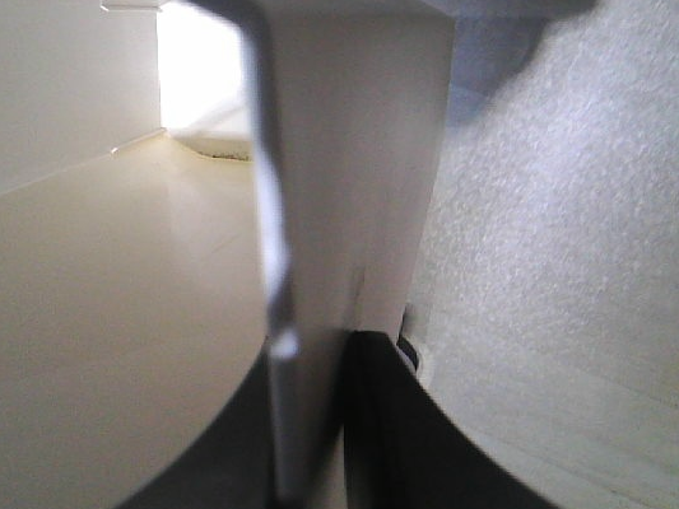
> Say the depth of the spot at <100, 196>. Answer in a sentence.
It's roughly 0.432 meters from the lens.
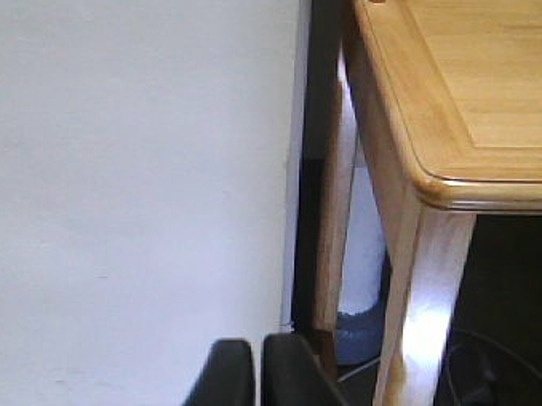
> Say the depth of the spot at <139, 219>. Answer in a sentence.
It's roughly 0.868 meters from the lens.
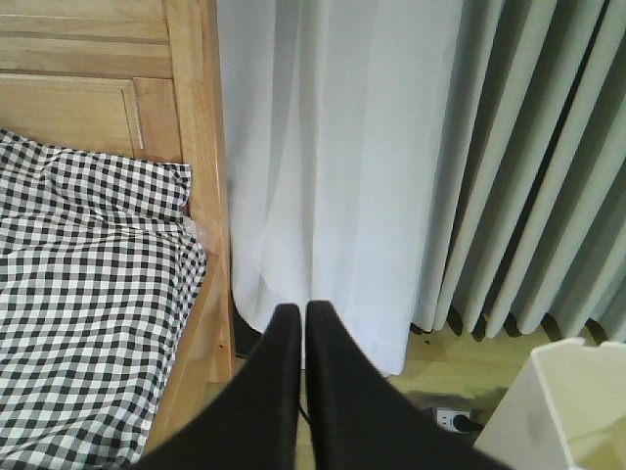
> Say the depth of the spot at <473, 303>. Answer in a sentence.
It's roughly 1.265 meters from the lens.
